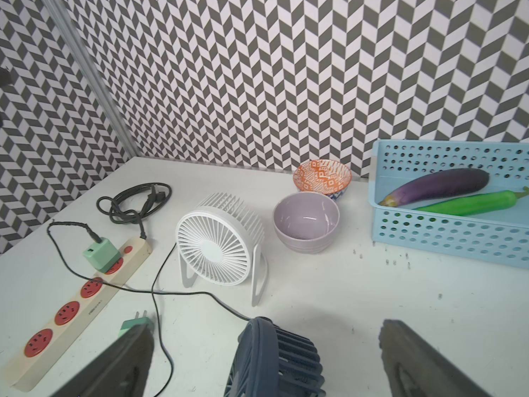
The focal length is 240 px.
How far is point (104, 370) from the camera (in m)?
0.076
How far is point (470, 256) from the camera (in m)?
0.351
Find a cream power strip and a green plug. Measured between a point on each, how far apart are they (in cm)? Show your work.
Cream power strip: at (71, 314), depth ≈ 37.4 cm
Green plug: at (99, 255), depth ≈ 41.2 cm
Offset in the image plane ≈ 8.1 cm
Depth offset = 41.2 - 37.4 = 3.8 cm
Straight-line distance = sqrt(offset in the image plane^2 + depth offset^2) = sqrt(8.1^2 + 3.8^2) = 8.9 cm
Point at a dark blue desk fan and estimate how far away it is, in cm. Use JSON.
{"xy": [277, 362], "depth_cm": 18.7}
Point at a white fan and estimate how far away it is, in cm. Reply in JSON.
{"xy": [218, 244], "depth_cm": 33.3}
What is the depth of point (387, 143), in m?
0.475
